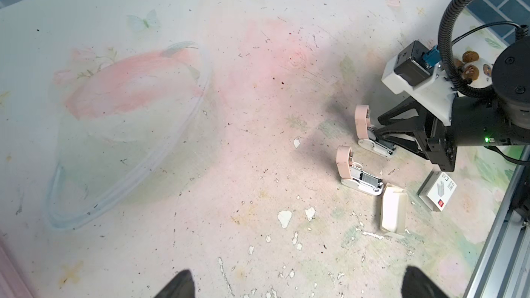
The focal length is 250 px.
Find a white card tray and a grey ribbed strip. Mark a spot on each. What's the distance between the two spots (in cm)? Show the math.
White card tray: pixel (394, 212), depth ~ 36.9 cm
Grey ribbed strip: pixel (370, 178), depth ~ 36.5 cm
Offset across the image ~ 5.8 cm
Depth offset = 36.9 - 36.5 = 0.4 cm
Distance = sqrt(offset across the image**2 + depth offset**2) = sqrt(5.8**2 + 0.4**2) = 5.8 cm
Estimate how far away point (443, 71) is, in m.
0.256
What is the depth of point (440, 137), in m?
0.287
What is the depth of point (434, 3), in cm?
57.7
